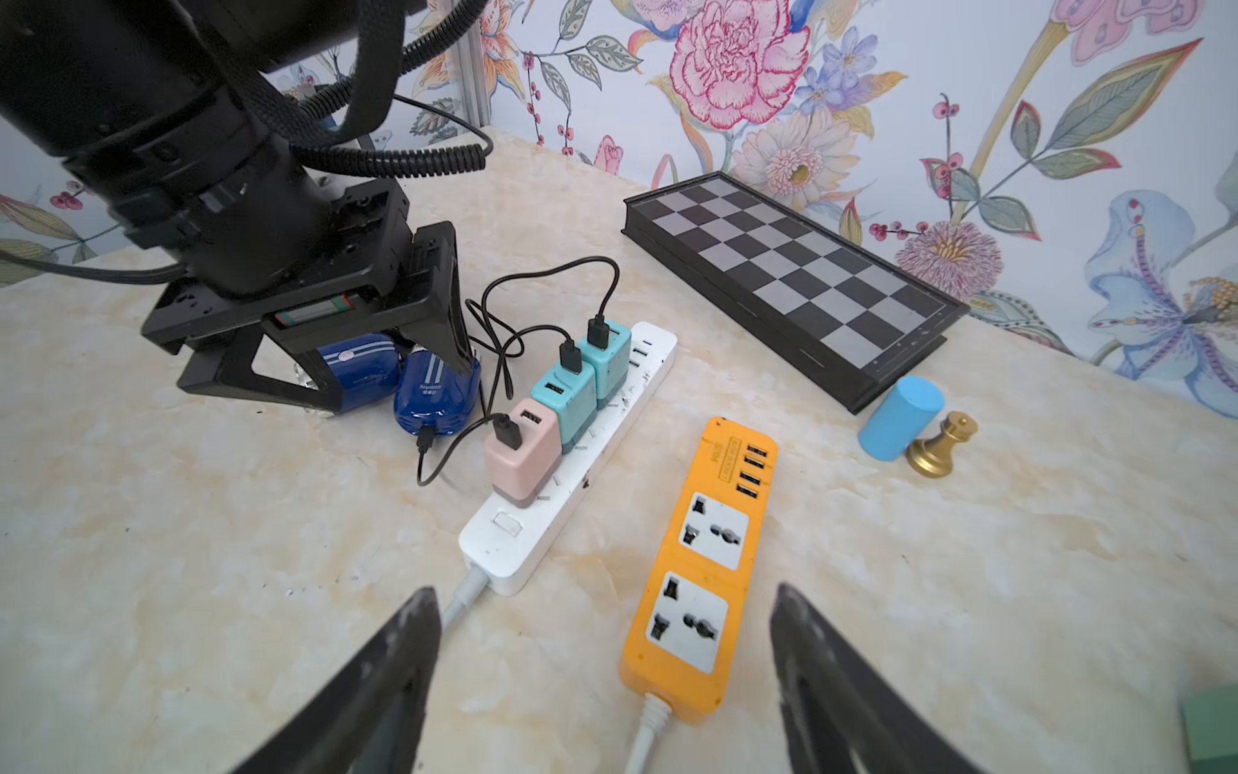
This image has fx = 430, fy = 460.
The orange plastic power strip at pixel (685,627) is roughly 5.0cm across.
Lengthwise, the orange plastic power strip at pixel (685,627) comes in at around 16.0cm.
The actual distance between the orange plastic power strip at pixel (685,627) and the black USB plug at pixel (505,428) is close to 12.9cm.
